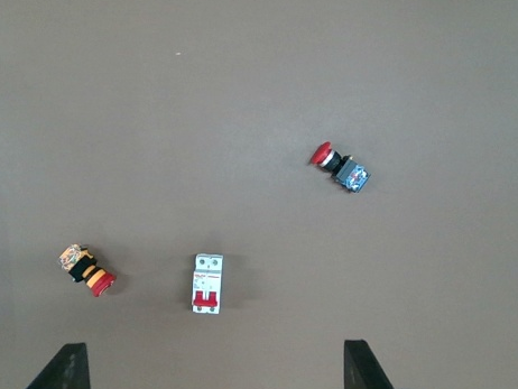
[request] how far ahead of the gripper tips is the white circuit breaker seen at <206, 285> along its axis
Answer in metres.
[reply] 0.394 m
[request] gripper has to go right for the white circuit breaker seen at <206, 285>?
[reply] no
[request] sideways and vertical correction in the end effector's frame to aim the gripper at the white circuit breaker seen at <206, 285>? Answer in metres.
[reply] left: 0.035 m and down: 0.109 m
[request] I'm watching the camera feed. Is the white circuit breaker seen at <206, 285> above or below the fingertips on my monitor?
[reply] above
